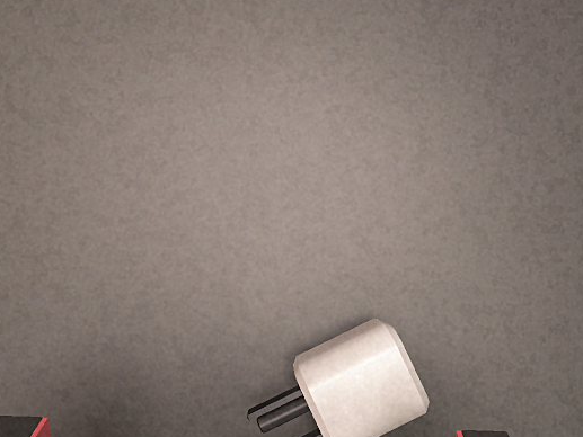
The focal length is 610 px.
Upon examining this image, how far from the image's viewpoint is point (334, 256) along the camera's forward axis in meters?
0.182

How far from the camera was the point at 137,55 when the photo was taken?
184mm

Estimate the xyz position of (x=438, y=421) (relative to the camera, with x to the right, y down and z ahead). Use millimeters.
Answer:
(44, 60, 179)

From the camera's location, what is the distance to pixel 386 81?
7.29 inches

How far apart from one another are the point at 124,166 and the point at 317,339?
7.7 cm

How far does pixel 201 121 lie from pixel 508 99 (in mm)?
94

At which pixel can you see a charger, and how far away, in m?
(347, 391), 0.153 m

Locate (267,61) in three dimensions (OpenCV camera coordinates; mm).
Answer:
(-7, -48, 185)

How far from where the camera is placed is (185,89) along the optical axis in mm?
184

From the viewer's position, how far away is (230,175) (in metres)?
0.182

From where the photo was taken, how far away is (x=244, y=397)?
17.8 centimetres

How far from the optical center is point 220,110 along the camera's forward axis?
183 millimetres

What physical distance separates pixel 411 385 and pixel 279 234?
2.28 inches

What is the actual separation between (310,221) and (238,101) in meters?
0.042

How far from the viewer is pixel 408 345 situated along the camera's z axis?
0.180m
